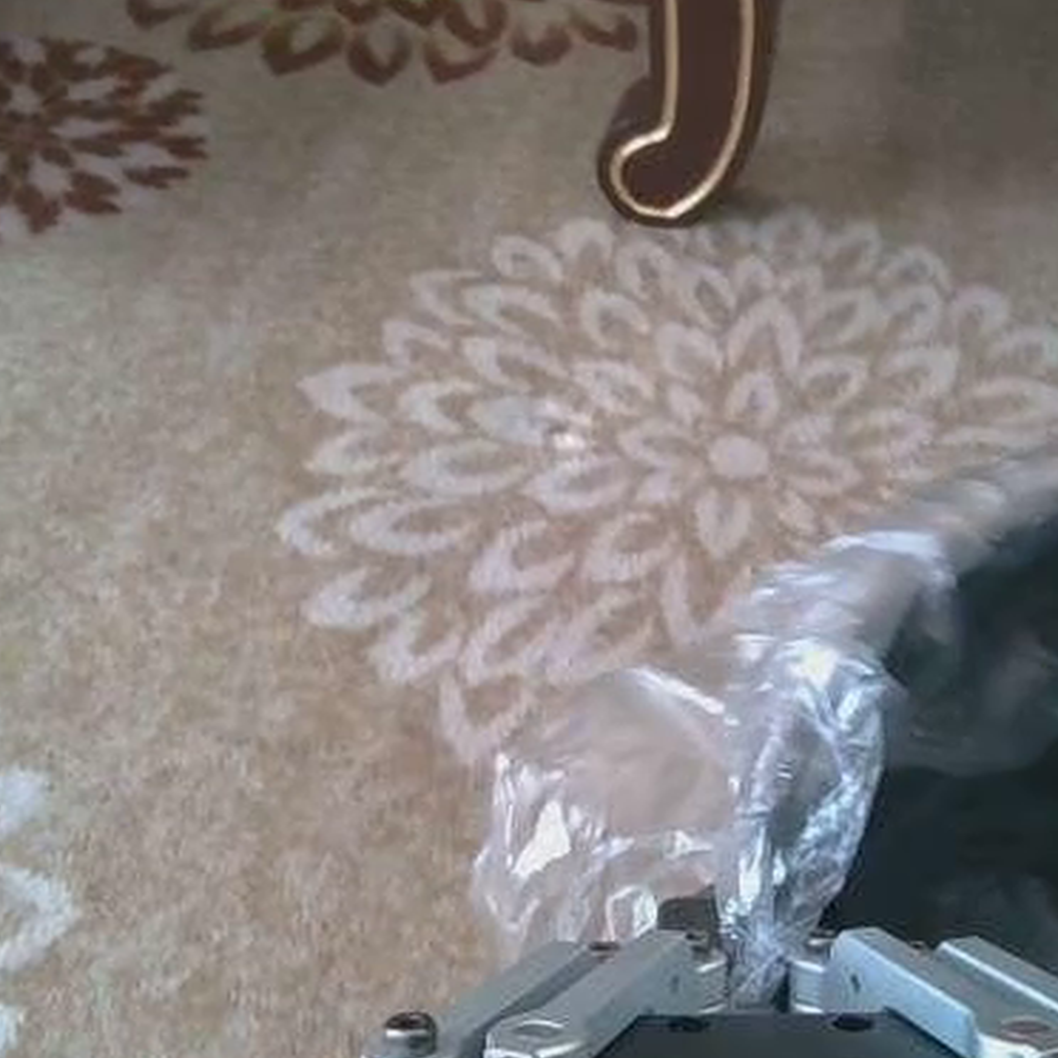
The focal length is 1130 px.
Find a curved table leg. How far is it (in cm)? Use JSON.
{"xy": [686, 126], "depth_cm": 64.8}
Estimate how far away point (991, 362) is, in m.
0.652
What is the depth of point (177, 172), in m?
0.691
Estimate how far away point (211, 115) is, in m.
0.729
